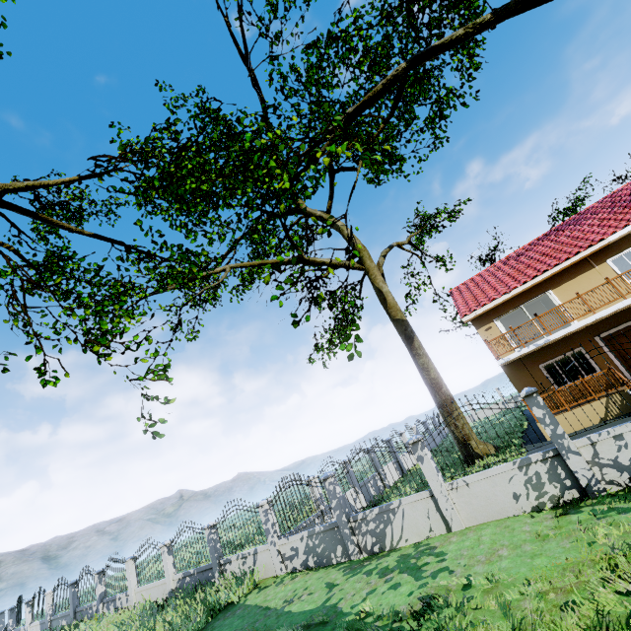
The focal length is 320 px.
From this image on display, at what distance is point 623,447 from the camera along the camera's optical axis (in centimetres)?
671

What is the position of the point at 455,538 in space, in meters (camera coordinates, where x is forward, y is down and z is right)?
(7.42, 5.25, 3.31)

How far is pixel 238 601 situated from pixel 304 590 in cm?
303

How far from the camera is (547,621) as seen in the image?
3766 millimetres

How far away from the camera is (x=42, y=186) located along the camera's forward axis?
28.7 ft

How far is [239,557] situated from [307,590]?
4.77m

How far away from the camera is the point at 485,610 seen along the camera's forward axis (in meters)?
4.57

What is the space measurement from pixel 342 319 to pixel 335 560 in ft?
58.3

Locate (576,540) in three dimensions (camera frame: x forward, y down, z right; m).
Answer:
(5.28, 3.77, 4.36)

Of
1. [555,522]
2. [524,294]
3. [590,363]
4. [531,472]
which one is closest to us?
[555,522]

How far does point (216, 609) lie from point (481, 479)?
886 cm

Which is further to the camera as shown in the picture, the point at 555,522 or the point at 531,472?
the point at 531,472

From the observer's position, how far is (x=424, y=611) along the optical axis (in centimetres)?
519

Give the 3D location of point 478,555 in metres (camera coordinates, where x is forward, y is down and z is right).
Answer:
(6.19, 4.71, 3.20)

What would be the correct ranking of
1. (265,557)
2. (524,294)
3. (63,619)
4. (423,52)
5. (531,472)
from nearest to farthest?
(423,52), (531,472), (265,557), (524,294), (63,619)

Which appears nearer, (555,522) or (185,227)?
(555,522)

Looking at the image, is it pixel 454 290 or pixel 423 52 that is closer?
pixel 423 52

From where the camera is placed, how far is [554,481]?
7238 millimetres

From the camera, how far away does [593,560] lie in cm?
462

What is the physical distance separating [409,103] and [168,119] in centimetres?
911

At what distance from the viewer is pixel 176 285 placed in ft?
34.1

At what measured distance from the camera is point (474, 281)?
70.3 feet

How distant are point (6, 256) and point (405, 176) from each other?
20.4 m
